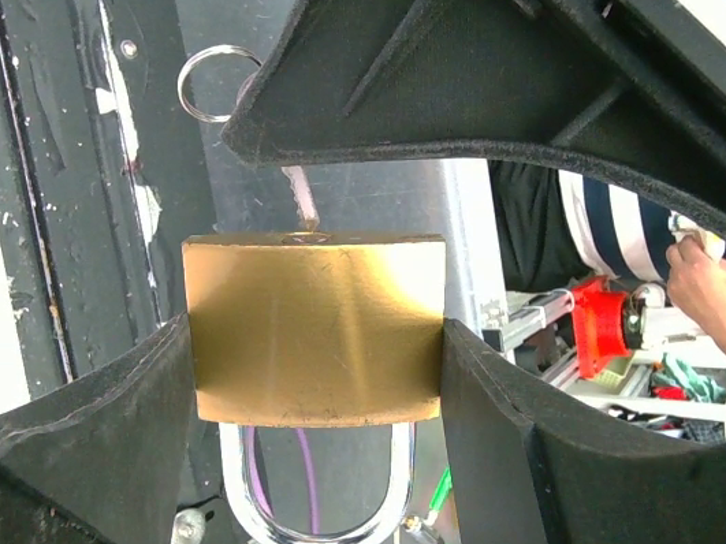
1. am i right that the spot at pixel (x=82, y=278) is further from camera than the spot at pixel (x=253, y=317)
Yes
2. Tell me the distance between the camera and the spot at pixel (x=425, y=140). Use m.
0.119 metres
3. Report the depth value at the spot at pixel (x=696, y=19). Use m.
0.078 metres
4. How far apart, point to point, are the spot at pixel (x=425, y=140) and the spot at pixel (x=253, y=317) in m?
0.059 metres
